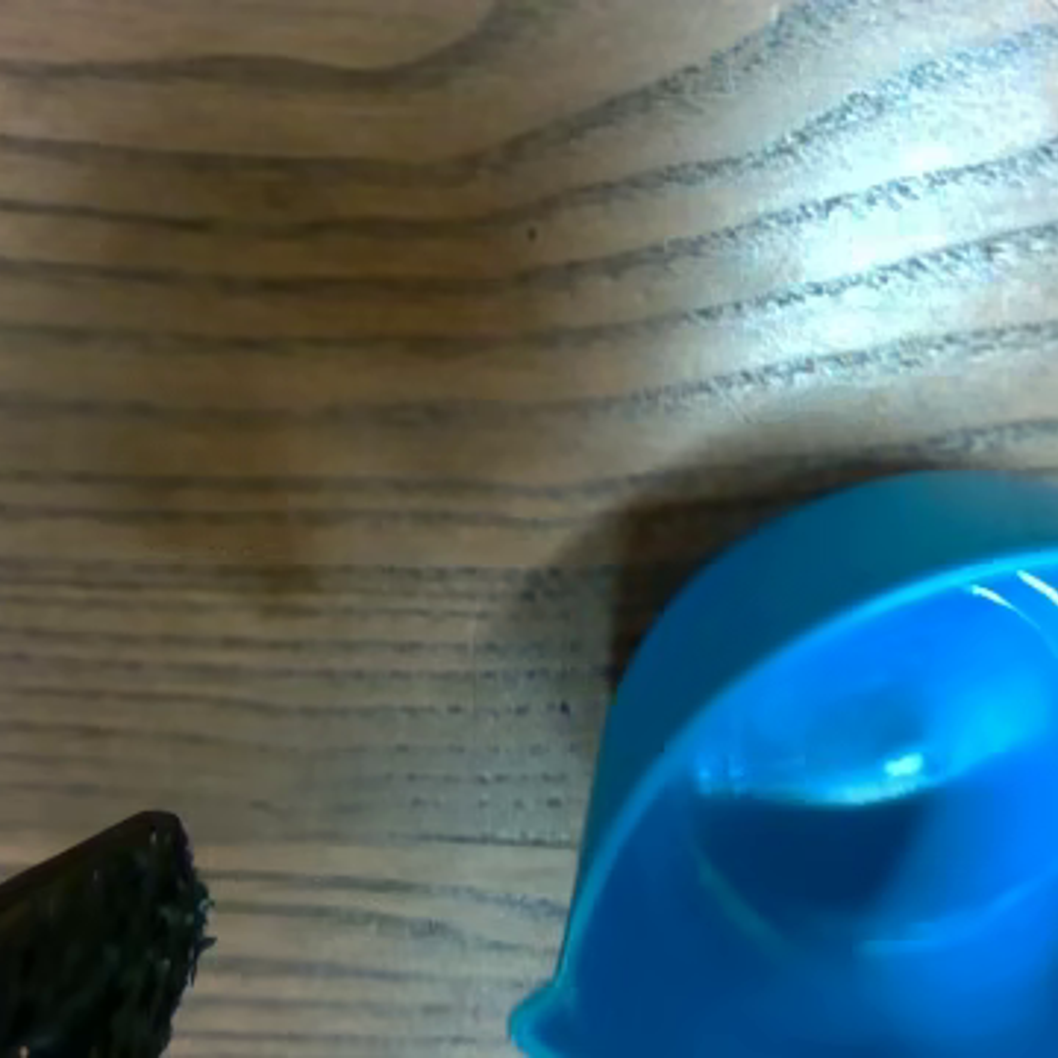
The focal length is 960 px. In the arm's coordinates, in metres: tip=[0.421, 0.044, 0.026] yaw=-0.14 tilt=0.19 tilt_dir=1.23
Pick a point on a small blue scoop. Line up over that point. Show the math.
Small blue scoop: pixel (962, 659)
Where the gripper would land: (657, 868)
Offset right in the picture ≈ 0.039 m
Offset up in the picture ≈ 0.011 m
Picture right, in the arm's axes = (cos(yaw), sin(yaw)) = (cos(-0.14), sin(-0.14)) = (0.990, -0.140)
Picture up, in the arm's axes = (-sin(yaw), cos(yaw)) = (0.140, 0.990)
Move = offset right × picture right + offset up × picture up = 0.039 × (0.990, -0.140) + 0.011 × (0.140, 0.990) = (0.040, 0.005) m
Target = tip + move = (0.421, 0.044) + (0.040, 0.005) = (0.461, 0.049) m
Distance to move = √(0.040² + 0.005²) = 0.040 m
Lined up to begin with (within 0.02 m)? 0.040 ≥ 0.02, so no
